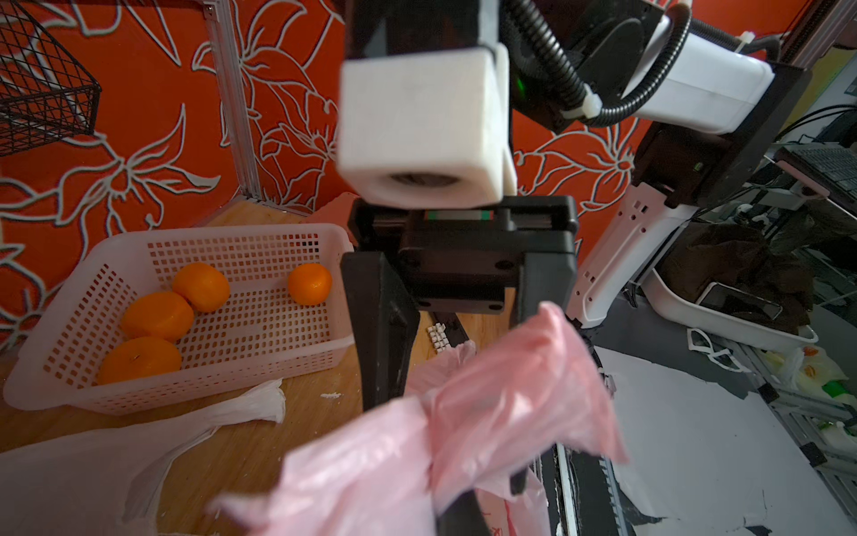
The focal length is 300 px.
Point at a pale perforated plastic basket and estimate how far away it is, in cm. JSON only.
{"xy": [266, 337], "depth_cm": 48.9}
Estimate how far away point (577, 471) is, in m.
0.428
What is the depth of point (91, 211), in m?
0.481
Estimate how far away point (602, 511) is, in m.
0.397
